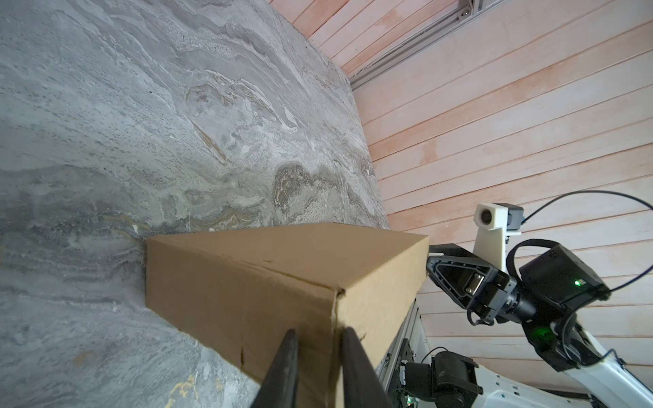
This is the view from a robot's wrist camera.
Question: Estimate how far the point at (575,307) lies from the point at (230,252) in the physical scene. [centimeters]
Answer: 45

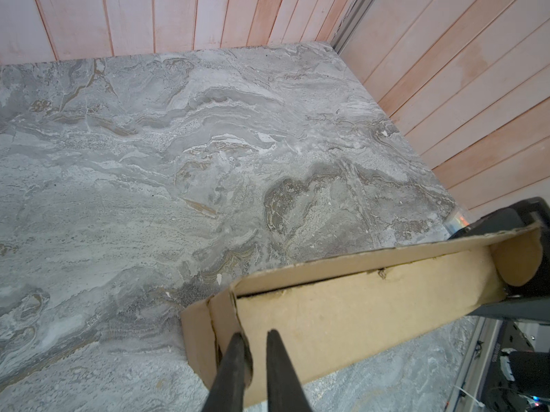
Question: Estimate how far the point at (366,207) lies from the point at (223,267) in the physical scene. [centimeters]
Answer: 31

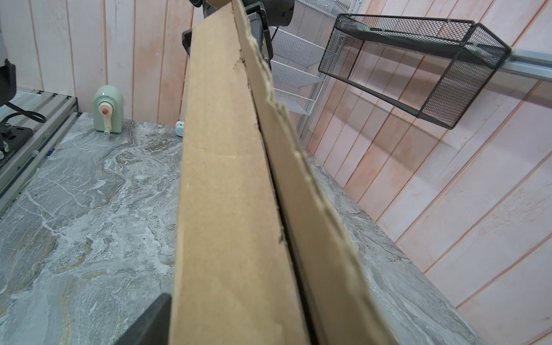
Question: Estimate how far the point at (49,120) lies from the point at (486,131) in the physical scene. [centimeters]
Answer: 89

